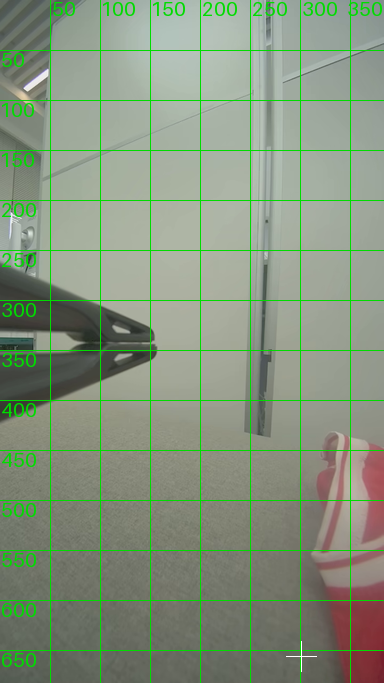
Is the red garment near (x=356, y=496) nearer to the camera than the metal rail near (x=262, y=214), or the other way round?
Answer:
red garment
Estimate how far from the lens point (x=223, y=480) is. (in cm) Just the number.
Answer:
26.5
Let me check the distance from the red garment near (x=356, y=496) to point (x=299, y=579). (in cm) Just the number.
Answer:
6.3
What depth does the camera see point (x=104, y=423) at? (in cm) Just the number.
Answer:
42.6
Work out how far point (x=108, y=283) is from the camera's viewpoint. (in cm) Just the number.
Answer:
100.7
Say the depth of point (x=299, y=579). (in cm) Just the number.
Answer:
15.5
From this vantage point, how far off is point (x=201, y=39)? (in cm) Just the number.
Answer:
85.0
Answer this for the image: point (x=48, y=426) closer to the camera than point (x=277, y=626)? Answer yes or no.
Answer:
No.
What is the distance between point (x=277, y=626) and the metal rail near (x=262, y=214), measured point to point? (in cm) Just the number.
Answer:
81.8
